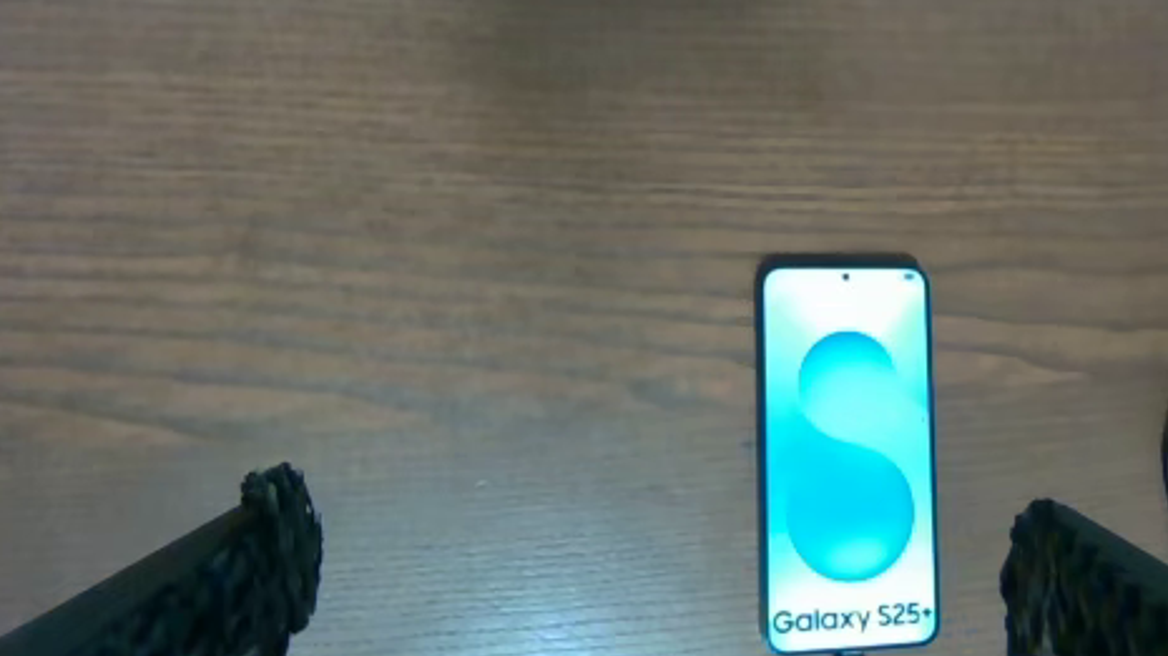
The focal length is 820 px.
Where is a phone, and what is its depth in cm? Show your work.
Location: (842, 302)
Edge pixels: (842, 258), (851, 650)
Size in pixels = sqrt((851 - 842)^2 + (650 - 258)^2) = 392 px
True size ≈ 16.1 cm
Distance from the camera = focal length * true size / size in pixels = 820 * 16.1 / 392 = 33.7 cm
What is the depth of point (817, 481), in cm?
33.4
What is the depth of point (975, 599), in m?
0.349
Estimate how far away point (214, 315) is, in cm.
30.7
